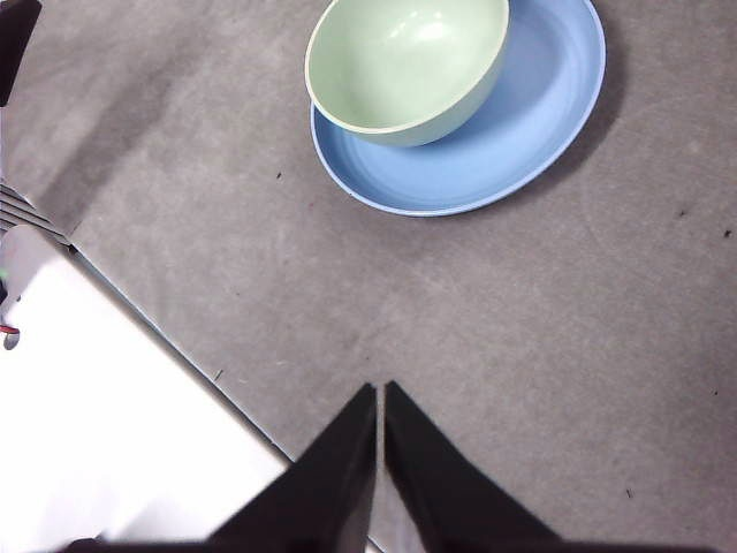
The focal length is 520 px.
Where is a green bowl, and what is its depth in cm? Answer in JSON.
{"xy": [403, 65], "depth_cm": 39.0}
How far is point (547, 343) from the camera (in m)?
0.299
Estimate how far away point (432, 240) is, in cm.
34.6
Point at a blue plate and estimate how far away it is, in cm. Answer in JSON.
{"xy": [524, 128], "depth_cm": 34.3}
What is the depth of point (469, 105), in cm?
32.0
